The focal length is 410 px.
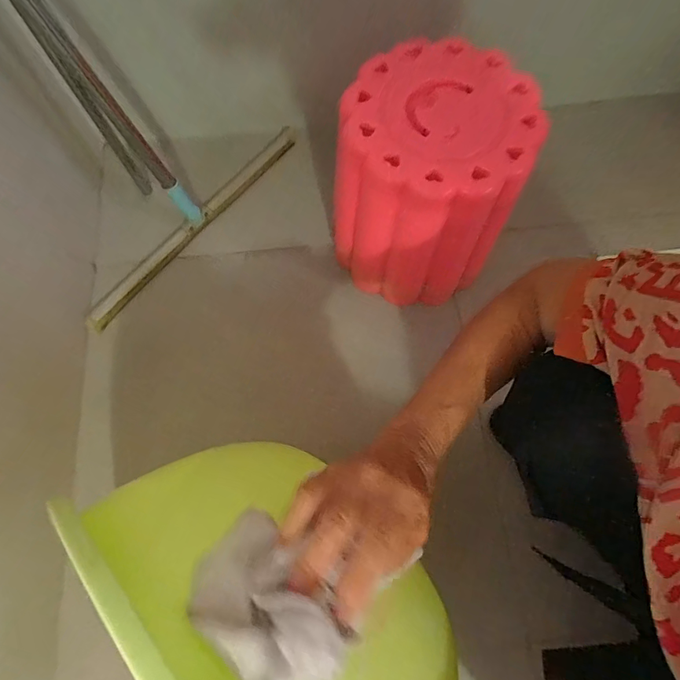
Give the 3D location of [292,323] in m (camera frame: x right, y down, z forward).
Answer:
(-0.076, -0.025, 0.648)

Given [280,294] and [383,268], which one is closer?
[383,268]

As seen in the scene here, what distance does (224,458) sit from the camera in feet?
1.321

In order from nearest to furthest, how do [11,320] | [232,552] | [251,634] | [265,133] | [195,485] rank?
[251,634], [232,552], [195,485], [11,320], [265,133]

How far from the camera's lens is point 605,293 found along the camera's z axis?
27.1 centimetres

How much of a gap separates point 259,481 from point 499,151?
1.415ft

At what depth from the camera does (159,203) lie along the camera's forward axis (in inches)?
27.80

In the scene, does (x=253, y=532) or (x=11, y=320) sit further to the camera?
(x=11, y=320)

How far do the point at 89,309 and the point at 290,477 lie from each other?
46.3cm

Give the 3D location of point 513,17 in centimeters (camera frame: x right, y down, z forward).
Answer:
(20.7, -38.7, 49.6)

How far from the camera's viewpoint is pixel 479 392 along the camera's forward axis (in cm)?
32.5

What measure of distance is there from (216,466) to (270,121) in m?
0.588

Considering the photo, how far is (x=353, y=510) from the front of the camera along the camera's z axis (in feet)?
0.789

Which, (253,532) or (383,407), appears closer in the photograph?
(253,532)

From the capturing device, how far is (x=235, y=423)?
2.083 ft

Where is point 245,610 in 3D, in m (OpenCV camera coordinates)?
(-0.050, 0.143, 0.212)

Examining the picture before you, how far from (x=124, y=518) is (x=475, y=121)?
20.96 inches

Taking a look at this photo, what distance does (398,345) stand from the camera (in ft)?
2.106

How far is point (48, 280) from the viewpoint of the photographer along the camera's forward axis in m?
0.603

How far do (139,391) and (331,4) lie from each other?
60.6 cm

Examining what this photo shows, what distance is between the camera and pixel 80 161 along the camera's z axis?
0.642 meters

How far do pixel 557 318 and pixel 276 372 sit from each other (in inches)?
16.84

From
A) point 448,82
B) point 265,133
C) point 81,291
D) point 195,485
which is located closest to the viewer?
point 195,485
